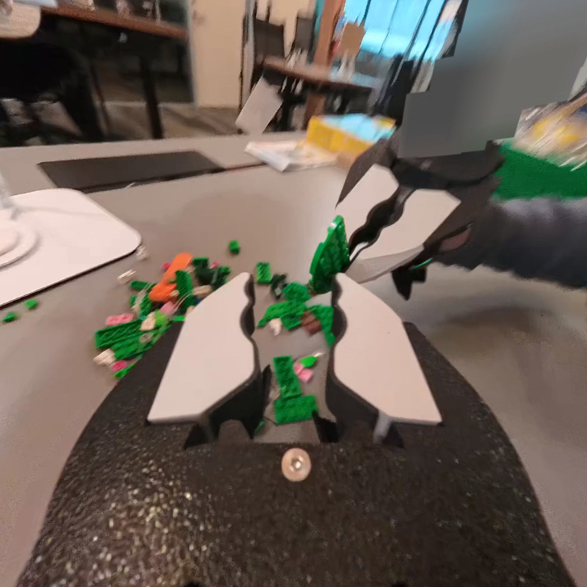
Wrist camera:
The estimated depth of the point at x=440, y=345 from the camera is 10.2 inches.
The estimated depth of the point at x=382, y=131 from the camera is 27.0 inches.
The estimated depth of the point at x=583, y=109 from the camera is 54.0 inches.
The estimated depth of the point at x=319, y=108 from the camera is 132.9 inches.
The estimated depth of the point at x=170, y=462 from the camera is 2.0 inches.
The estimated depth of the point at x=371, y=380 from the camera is 2.8 inches.
